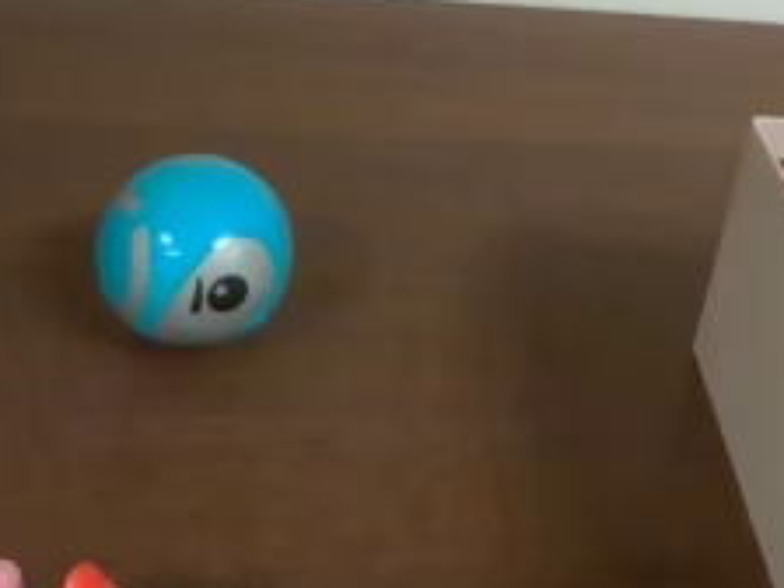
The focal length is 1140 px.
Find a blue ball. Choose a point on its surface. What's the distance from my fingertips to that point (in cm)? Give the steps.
Where the fingertips would meet: pixel (517, 545), depth ≈ 9.5 cm
Blue ball: pixel (194, 232), depth ≈ 33.2 cm
Forward = object depth - fingertip depth = 33.2 - 9.5 = 23.7 cm
Right of the fingertips ≈ -9.7 cm
Down from the fingertips ≈ -0.8 cm
Total distance = √(forward² + right² + down²) = √(23.7² + (-9.7)² + (-0.8)²) = 25.6 cm
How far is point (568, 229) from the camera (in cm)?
44.7
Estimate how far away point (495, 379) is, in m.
0.367
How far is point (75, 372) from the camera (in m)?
0.346
